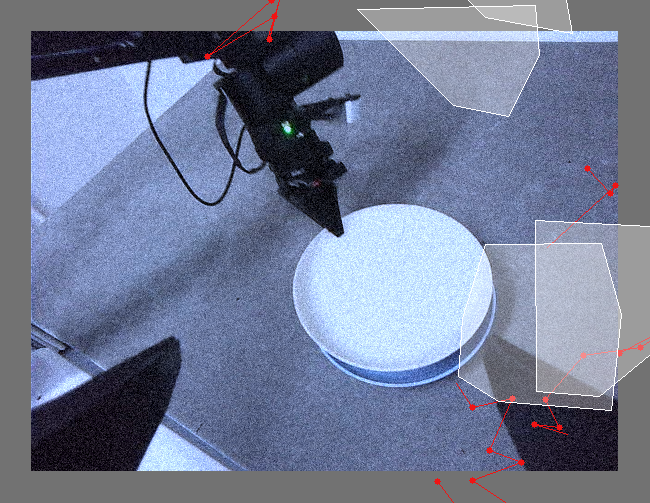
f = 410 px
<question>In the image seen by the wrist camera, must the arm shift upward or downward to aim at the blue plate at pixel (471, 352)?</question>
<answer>Down in the wrist-cam view.</answer>
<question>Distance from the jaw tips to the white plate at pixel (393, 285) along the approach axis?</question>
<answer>The white plate at pixel (393, 285) is 30.7cm ahead.</answer>
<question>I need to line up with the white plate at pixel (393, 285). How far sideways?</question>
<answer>Estimate: 6.8cm right.</answer>
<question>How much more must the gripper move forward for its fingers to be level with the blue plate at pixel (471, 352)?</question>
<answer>Estimated 22.4cm.</answer>
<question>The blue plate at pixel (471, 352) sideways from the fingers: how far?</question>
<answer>From here, 13.1cm right.</answer>
